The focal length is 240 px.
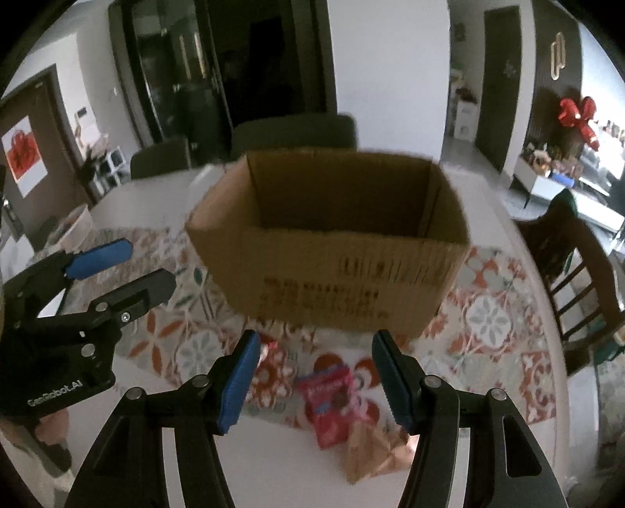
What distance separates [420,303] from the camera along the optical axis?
0.632 ft

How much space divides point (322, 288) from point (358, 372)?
0.348ft

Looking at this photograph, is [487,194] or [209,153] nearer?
[487,194]

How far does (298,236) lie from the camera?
0.16m

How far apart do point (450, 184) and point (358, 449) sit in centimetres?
25.3

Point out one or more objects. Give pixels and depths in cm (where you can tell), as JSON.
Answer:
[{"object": "pale bowl", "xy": [74, 226]}, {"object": "white table", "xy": [156, 187], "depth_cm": 63.8}, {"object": "brown packet", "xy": [374, 449], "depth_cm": 15.6}, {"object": "small red-and-white snack packet", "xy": [263, 350]}, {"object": "wooden chair", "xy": [574, 274]}, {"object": "red snack pouch", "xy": [329, 405], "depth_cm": 20.0}]

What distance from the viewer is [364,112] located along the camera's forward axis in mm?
1072

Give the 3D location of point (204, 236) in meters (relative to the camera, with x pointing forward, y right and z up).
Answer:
(0.186, -0.094, 0.028)

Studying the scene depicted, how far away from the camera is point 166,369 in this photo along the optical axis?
0.25 meters

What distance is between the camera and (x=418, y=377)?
3.18 inches

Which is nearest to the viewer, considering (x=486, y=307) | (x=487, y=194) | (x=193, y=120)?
(x=486, y=307)

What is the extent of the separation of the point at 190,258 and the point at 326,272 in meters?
0.30

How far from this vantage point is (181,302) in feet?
1.06

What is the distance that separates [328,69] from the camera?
2.975ft

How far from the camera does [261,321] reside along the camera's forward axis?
0.954 feet

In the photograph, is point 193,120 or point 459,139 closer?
point 193,120

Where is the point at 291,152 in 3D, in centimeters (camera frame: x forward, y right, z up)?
(25.9, -3.0, 13.8)

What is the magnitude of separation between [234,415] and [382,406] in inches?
7.36
